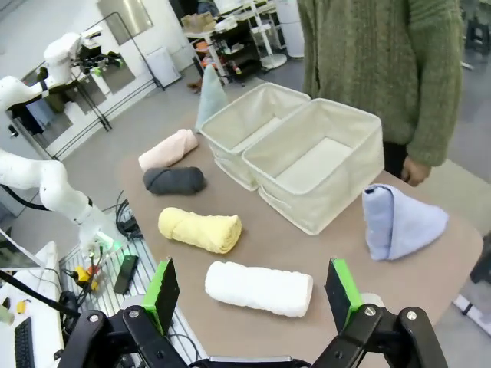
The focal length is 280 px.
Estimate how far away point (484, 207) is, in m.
1.220
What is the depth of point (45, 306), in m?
0.838
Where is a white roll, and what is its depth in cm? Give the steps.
Location: (259, 287)
Opposite edges: (254, 308), (262, 267)
Apparent size = √((262 − 254)² + (308 − 267)²) = 42 px
True size ≈ 8.0 cm
Distance from the camera = focal length × true size ÷ apparent size = 280 × 8.0 ÷ 42 = 53.3 cm
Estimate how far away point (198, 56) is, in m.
3.410
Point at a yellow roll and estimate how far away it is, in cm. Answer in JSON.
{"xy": [201, 228], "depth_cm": 63.5}
